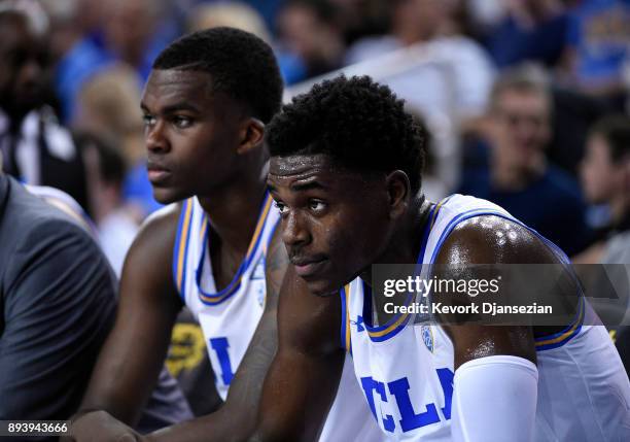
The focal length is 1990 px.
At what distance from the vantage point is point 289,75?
1558cm

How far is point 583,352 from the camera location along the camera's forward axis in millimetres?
4680

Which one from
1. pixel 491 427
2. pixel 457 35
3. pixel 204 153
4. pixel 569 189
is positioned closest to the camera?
pixel 491 427

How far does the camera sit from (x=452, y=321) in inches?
177

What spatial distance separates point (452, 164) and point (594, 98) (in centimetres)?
105

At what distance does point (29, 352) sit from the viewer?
6156mm

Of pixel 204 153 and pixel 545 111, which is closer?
pixel 204 153

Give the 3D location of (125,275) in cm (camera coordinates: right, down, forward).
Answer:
(-63, 18, 663)

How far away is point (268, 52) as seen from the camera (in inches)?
256

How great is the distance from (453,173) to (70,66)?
15.0 ft

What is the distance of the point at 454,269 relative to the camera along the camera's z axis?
450 cm

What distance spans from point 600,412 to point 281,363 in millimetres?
1008

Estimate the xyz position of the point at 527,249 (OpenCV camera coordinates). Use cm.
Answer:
(47, 6, 444)

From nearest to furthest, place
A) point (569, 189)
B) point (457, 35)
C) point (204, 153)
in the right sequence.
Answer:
point (204, 153) → point (569, 189) → point (457, 35)

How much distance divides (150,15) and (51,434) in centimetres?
992

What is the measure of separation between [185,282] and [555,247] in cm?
206

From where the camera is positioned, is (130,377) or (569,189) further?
(569,189)

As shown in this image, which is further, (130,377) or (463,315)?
(130,377)

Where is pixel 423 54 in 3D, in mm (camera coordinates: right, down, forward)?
(776, -1191, 14203)

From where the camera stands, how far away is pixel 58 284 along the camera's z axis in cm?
628

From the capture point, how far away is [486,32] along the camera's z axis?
16266 millimetres

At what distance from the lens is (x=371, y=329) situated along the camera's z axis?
16.8 feet

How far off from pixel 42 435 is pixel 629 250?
238 cm
